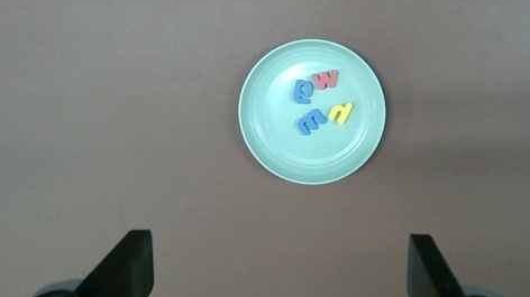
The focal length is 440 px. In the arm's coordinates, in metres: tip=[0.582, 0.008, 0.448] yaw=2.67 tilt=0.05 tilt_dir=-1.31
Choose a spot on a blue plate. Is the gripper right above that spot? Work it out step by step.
Blue plate: pixel (311, 105)
Spot straight below the gripper: (313, 119)
Gap right in the image ≈ -0.003 m
Gap up in the image ≈ 0.020 m
Image right, in the arm's axes = (cos(yaw), sin(yaw)) = (cos(2.67), sin(2.67)) = (-0.891, 0.454)
Image up, in the arm's axes = (-sin(yaw), cos(yaw)) = (-0.454, -0.891)
Move = gap right × image right + gap up × image up = -0.003 × (-0.891, 0.454) + 0.020 × (-0.454, -0.891) = (-0.006, -0.019) m
Target = tip + move = (0.582, 0.008) + (-0.006, -0.019) = (0.576, -0.011) m
Length of the move = √((-0.006)² + (-0.019)²) = 0.01992 m
Lined up (within 0.02 m)? 0.01992 < 0.02, so yes
